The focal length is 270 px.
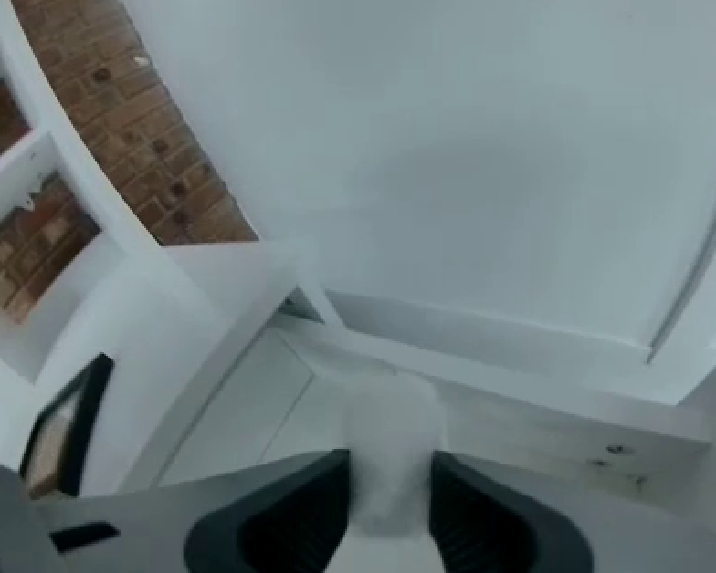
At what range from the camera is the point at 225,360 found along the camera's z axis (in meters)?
0.155

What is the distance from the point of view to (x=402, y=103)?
37.3 cm

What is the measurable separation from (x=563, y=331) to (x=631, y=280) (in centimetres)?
18.4

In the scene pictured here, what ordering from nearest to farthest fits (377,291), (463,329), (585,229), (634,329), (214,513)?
(214,513) < (585,229) < (634,329) < (463,329) < (377,291)

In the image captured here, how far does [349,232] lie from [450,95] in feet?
1.194

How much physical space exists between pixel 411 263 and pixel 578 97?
1.413 ft

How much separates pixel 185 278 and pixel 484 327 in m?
0.589

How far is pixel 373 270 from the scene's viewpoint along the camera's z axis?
69.9cm

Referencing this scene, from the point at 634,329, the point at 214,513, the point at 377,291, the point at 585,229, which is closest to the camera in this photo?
the point at 214,513

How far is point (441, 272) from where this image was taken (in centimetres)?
57.9

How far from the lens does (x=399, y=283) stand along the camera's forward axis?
681mm

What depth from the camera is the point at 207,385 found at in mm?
146

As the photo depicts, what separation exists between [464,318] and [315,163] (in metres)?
0.473

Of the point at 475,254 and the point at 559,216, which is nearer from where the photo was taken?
the point at 559,216

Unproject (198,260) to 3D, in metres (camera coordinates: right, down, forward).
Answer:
(-0.177, -0.032, 0.290)

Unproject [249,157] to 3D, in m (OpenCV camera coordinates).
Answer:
(-0.260, -0.307, 0.623)

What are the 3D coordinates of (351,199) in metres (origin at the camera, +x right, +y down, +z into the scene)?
(-0.015, -0.179, 0.566)

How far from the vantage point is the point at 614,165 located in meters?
0.263

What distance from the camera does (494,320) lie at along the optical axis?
1.866ft

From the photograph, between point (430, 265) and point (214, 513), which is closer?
point (214, 513)

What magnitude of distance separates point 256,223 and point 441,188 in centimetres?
58.0

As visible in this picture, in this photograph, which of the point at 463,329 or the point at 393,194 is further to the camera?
the point at 463,329

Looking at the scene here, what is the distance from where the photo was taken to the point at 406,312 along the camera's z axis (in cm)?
72.4
